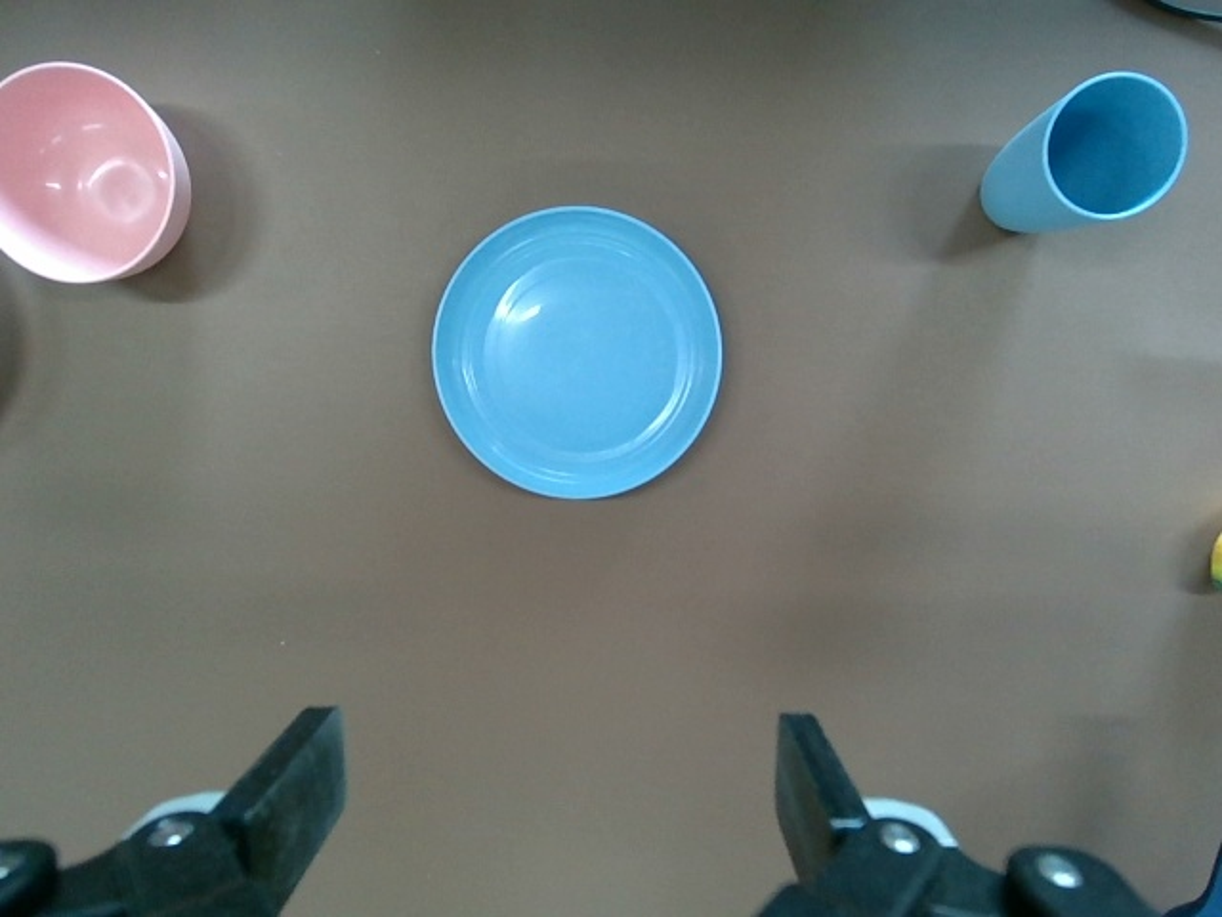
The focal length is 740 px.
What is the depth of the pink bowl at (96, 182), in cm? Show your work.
Physical size ≈ 13.3 cm
Edge pixels: (95, 69), (95, 279)
Size in pixels = 279 - 69 = 210 px
Depth = focal length · physical size / size in pixels = 740 · 13.3 / 210 = 46.9 cm
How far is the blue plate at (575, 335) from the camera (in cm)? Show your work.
Physical size ≈ 20.2 cm
Edge pixels: (577, 207), (577, 497)
Size in pixels = 497 - 207 = 290 px
Depth = focal length · physical size / size in pixels = 740 · 20.2 / 290 = 51.5 cm
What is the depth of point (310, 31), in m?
0.510
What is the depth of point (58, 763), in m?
0.579
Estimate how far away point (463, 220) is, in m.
0.523
